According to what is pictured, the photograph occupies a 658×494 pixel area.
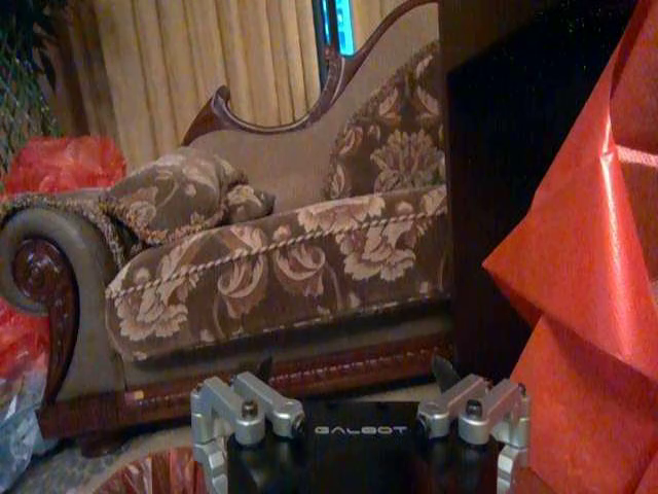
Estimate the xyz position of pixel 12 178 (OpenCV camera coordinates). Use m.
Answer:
(-1.361, -0.238, 1.408)

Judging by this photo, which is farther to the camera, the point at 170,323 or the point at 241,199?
the point at 241,199

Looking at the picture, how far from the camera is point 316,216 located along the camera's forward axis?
2.960 ft

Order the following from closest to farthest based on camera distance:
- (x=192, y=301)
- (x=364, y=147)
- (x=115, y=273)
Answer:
(x=192, y=301) < (x=115, y=273) < (x=364, y=147)

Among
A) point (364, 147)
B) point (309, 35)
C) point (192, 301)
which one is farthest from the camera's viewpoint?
point (309, 35)

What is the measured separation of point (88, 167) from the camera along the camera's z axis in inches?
58.46

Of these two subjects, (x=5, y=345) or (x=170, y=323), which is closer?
(x=170, y=323)

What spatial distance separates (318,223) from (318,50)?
5.311 ft

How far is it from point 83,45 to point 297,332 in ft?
7.525

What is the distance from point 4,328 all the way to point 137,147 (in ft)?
4.851

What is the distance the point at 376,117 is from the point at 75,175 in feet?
4.272

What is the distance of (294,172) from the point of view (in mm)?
1683

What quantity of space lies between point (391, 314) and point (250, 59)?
1.795m

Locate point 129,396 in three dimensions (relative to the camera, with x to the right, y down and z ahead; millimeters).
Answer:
(-611, 322, 992)

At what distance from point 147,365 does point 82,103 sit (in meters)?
1.961

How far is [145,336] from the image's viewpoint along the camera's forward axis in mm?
878

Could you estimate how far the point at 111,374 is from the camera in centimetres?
97.9

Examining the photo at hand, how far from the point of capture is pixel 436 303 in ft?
3.190

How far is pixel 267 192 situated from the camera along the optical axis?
64.97 inches

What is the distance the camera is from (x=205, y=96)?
224.1 cm

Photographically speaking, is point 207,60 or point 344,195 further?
point 207,60

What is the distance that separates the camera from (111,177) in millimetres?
1529

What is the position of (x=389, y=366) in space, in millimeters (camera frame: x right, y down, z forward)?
(165, 250, 981)
